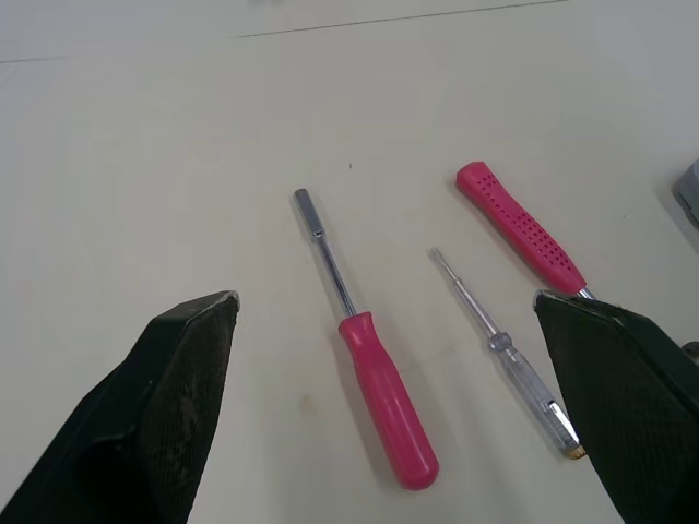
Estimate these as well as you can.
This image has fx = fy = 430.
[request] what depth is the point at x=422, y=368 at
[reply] I'd estimate 9.1 inches.
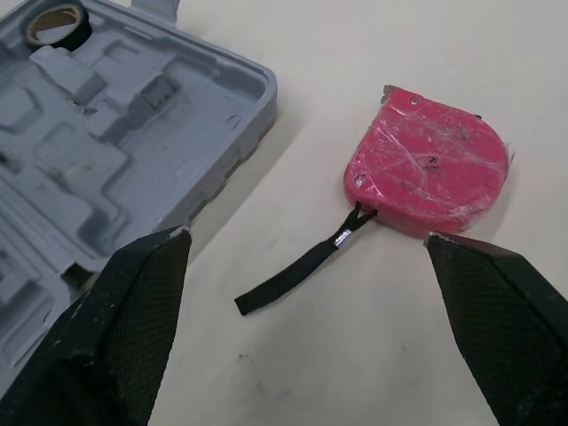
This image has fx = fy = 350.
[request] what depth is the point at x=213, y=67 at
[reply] I'd estimate 7.3 inches.
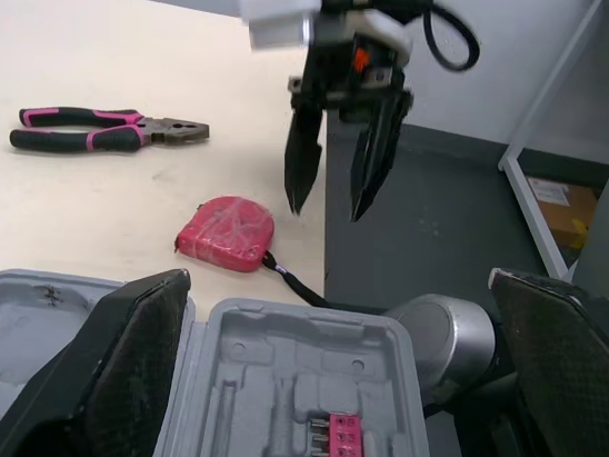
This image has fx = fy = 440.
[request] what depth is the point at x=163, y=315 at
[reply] I'd estimate 3.2 inches.
